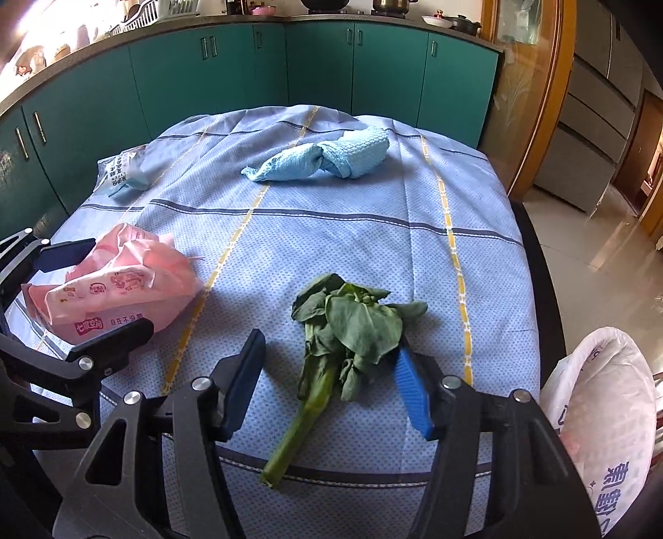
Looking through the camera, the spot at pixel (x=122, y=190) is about 237 mm away.
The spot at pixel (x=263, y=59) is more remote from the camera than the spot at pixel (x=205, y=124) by 672 mm.
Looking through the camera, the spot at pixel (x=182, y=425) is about 52 mm away.
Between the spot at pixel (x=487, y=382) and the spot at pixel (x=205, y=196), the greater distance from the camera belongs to the spot at pixel (x=205, y=196).
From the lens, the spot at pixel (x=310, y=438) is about 98 mm away.
